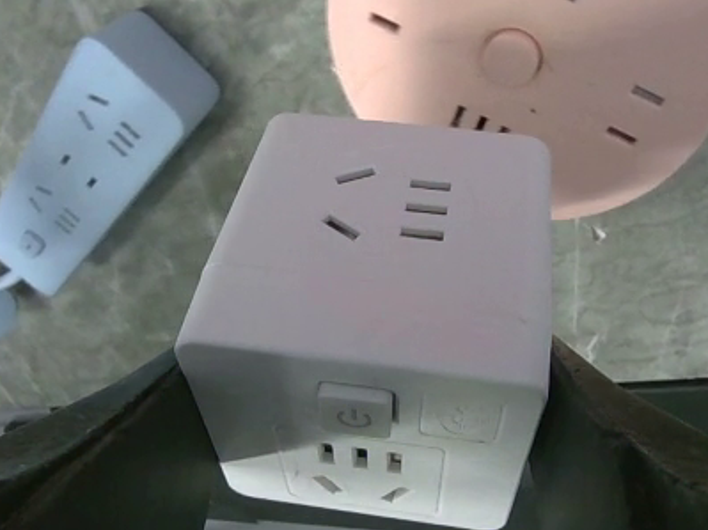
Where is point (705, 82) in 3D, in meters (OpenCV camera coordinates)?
(0.080, -0.042, 0.153)

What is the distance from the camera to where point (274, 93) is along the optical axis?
0.24 m

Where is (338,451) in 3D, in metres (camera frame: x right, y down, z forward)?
(-0.003, 0.034, 0.127)

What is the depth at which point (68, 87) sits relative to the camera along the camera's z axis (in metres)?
0.25

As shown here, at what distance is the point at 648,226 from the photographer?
0.711 ft

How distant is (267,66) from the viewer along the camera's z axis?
23.9cm

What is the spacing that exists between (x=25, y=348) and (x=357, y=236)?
0.43 metres

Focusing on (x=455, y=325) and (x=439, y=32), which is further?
(x=439, y=32)

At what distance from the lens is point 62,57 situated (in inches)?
10.95

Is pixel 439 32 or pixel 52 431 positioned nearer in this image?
pixel 52 431

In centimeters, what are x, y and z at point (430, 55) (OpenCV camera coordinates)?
(2.0, -5.3, 17.7)

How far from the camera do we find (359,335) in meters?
0.11

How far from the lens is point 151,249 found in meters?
0.34

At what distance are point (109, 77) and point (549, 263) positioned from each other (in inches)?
6.80

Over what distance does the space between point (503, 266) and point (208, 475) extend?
6.8 centimetres

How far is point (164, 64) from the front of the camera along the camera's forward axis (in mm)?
238

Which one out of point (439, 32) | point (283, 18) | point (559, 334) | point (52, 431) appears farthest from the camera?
point (559, 334)

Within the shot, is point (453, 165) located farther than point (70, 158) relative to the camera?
No

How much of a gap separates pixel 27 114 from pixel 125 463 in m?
0.26

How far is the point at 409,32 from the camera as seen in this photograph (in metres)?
0.17

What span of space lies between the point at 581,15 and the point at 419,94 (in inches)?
1.87

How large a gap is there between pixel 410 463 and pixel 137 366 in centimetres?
34.0

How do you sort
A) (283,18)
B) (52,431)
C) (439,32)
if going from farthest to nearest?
1. (283,18)
2. (439,32)
3. (52,431)
